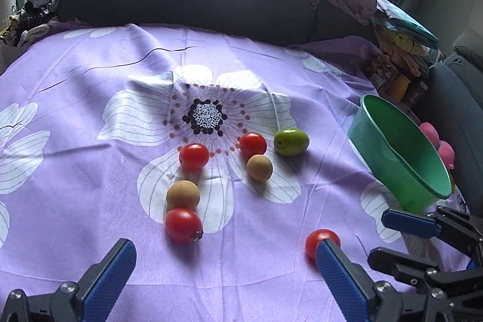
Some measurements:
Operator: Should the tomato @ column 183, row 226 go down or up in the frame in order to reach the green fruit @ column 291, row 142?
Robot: up
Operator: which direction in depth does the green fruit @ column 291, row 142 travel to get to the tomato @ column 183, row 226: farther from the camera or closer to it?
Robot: closer
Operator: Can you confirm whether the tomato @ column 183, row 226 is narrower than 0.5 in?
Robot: no
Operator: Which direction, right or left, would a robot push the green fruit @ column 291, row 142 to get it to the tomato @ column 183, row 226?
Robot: left
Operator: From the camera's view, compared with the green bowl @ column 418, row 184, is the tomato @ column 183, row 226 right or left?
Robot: left
